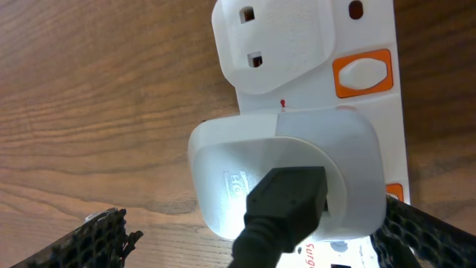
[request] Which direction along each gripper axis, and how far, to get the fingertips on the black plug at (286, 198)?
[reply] right 1.2 cm, up 3.6 cm, back 3.0 cm
